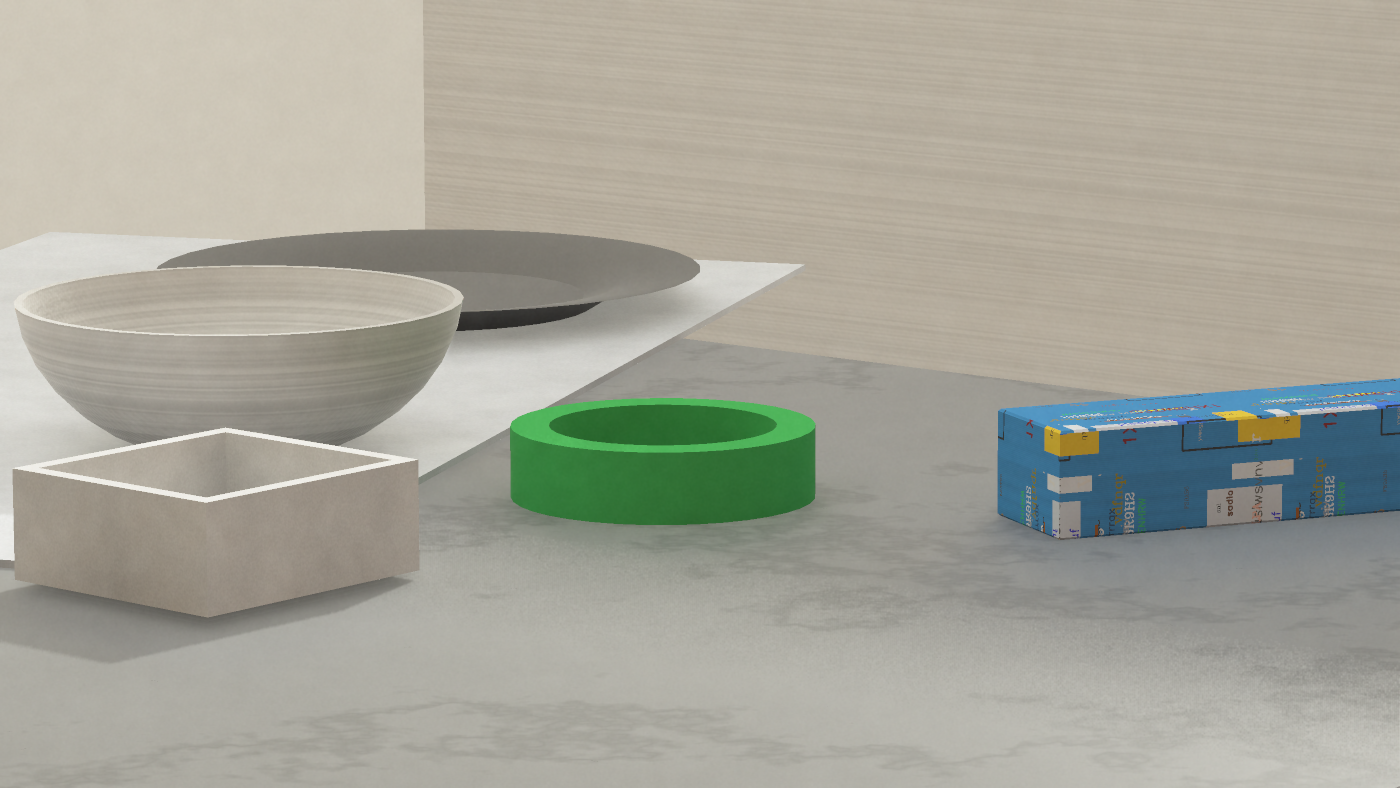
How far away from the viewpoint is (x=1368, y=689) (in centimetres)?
166.2

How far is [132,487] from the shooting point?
1764 mm

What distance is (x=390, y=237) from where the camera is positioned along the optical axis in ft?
7.934

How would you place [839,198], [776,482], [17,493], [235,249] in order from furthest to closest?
[839,198]
[235,249]
[776,482]
[17,493]

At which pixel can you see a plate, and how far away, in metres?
(479, 267), 2.389 metres

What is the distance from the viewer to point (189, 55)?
6016 millimetres

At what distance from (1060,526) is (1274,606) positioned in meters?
0.117

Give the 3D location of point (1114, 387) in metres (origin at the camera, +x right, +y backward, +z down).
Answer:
(0.176, -2.478, -0.003)

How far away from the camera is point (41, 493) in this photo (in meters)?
1.788

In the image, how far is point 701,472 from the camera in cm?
189.7

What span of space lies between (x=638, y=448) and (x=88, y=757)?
0.360 metres

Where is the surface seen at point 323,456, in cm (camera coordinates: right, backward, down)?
(-11.8, -182.8, 2.0)

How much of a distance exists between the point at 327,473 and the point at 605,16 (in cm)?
85.9

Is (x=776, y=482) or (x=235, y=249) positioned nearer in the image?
(x=776, y=482)

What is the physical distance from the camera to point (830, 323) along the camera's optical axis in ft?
8.420

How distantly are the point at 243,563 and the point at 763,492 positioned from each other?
221 mm

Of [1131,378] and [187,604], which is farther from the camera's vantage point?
[1131,378]

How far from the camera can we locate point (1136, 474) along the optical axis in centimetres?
187.9
